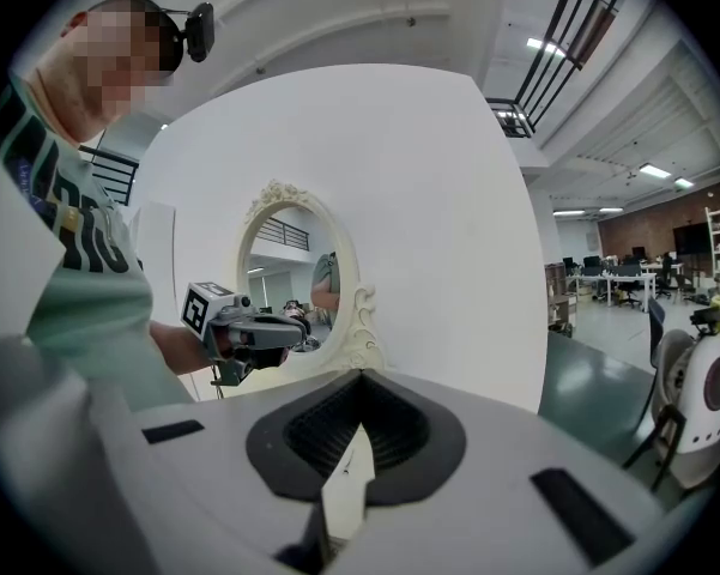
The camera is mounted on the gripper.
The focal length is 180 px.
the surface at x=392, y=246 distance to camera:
21.8 inches
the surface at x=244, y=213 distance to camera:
26.0 inches
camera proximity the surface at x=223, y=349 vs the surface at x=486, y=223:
the surface at x=223, y=349
